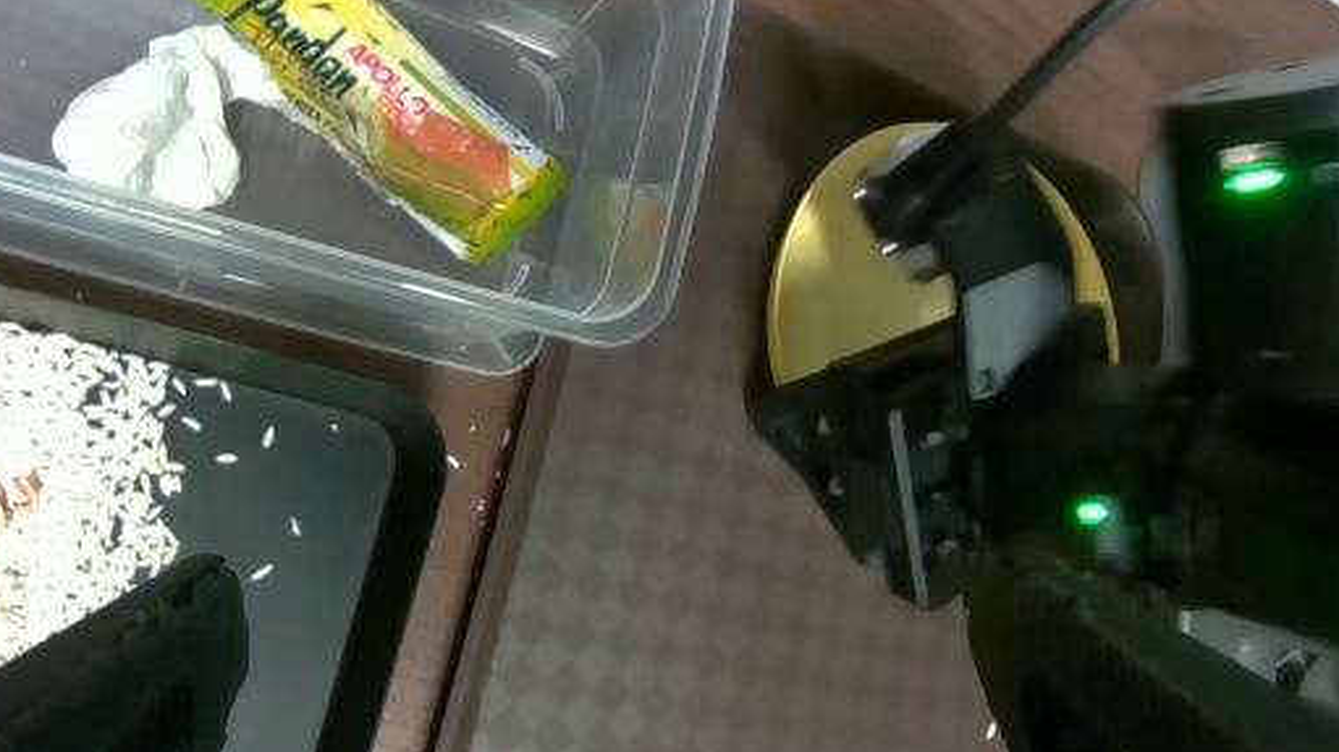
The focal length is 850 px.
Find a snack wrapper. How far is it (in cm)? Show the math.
Pixel: (428, 145)
Edges: (322, 134), (412, 39)
Apparent span = √((412 - 322)² + (134 - 39)²) = 131 px
Physical span ≈ 4.4 cm
Distance from the camera = focal length · physical span / apparent span = 850 · 4.4 / 131 = 28.5 cm
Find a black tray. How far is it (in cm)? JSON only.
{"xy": [352, 475], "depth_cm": 28.8}
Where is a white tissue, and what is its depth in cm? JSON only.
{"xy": [142, 140], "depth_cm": 24.6}
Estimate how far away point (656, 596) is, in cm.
31.9
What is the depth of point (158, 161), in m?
0.256
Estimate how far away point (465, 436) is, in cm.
30.3
